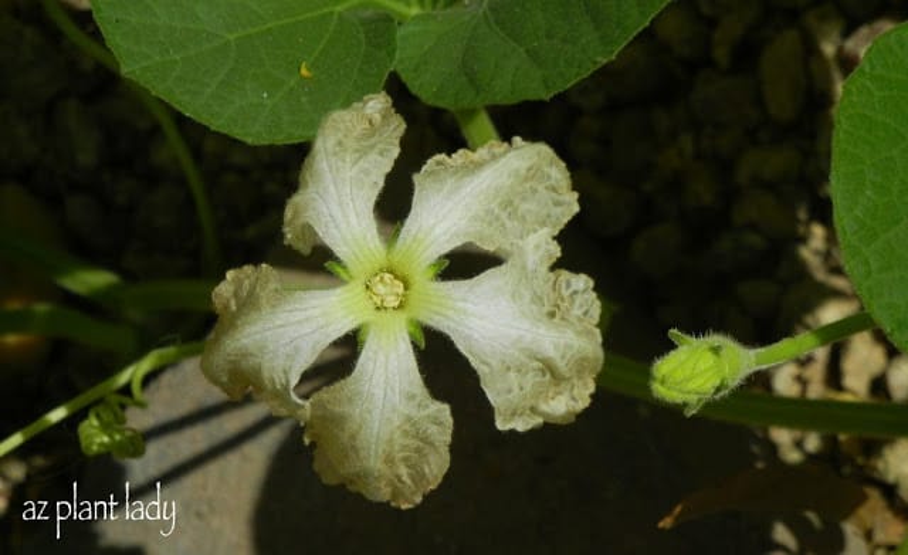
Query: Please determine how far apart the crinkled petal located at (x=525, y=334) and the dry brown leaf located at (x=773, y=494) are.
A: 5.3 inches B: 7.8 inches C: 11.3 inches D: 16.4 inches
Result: A
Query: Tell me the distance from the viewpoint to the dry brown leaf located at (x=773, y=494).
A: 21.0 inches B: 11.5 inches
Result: A
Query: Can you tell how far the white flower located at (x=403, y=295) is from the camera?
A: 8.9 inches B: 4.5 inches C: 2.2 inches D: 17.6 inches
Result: D
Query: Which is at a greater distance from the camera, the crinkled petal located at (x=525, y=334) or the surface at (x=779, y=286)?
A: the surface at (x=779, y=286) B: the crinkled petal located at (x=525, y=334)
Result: A
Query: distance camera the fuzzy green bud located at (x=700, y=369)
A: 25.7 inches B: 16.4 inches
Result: B
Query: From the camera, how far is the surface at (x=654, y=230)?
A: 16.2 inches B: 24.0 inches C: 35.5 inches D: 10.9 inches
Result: B
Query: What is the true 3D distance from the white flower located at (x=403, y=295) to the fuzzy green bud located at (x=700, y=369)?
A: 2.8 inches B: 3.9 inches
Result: A
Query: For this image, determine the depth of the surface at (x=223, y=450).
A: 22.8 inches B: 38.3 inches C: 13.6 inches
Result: A
